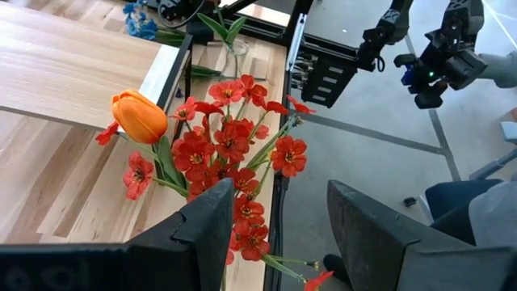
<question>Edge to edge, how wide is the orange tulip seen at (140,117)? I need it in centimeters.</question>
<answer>Best guess: 2.9 centimeters.</answer>
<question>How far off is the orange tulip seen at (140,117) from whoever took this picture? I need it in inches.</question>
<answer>It's roughly 7.6 inches from the lens.</answer>
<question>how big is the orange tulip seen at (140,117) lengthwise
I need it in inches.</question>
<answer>It's 1.7 inches long.</answer>
